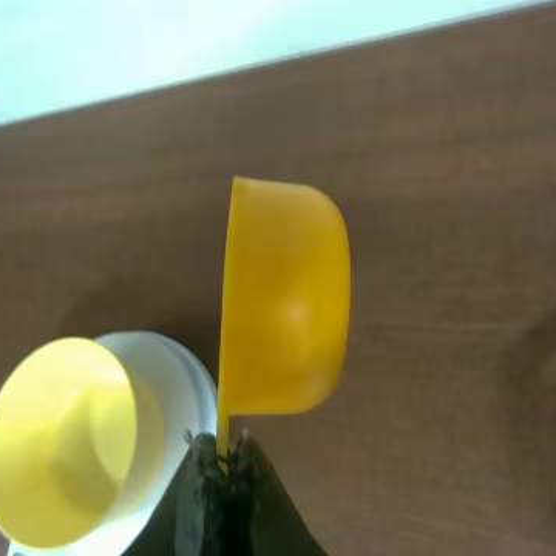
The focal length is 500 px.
true width of the yellow scoop at x=288, y=261 (centimeters) = 2.7
max dimension of the yellow scoop at x=288, y=261 (centimeters) = 4.9
